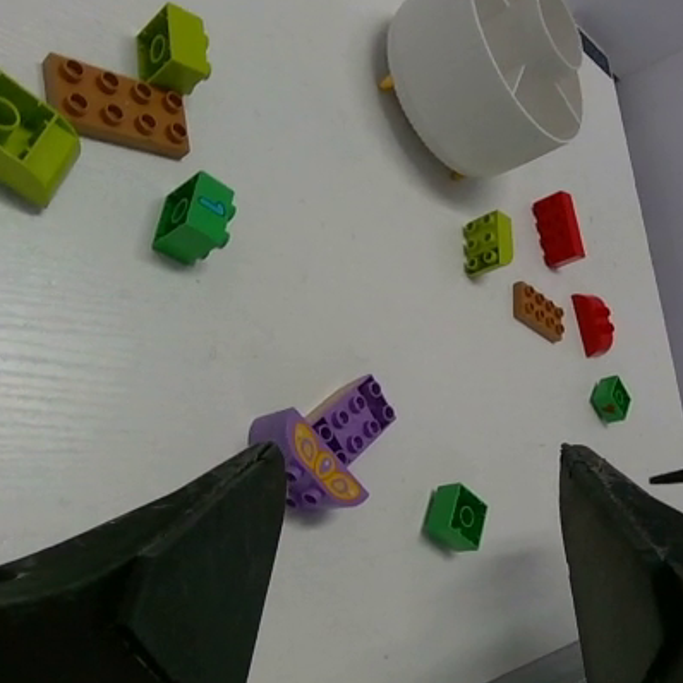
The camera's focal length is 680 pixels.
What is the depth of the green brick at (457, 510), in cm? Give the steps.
Real size ≈ 4.0 cm
Edge pixels: (449, 548), (463, 486)
Size in pixels = √((463 - 449)² + (548 - 486)²) = 64 px
Distance from the camera = focal length × real size / size in pixels = 680 × 4.0 / 64 = 42.5 cm
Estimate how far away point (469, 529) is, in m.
0.431
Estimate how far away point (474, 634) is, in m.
0.439
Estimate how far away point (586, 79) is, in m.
0.832
